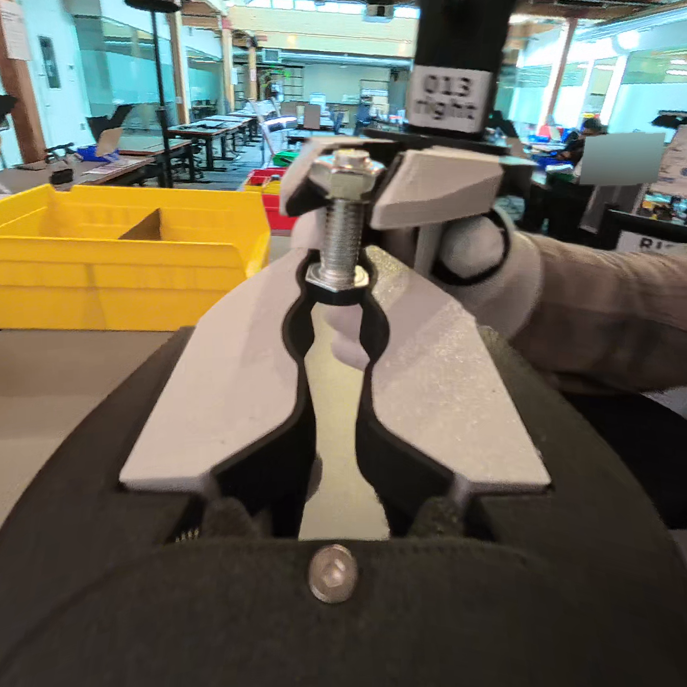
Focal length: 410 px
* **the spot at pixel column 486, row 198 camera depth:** 122 millimeters
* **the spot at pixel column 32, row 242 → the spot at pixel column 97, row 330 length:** 104 millimeters
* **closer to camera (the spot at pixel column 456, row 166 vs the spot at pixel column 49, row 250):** the spot at pixel column 456, row 166
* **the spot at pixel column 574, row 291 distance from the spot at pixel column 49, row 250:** 425 millimeters
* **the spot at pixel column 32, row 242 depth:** 346 millimeters
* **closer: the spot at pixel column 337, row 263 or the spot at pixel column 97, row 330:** the spot at pixel column 337, row 263
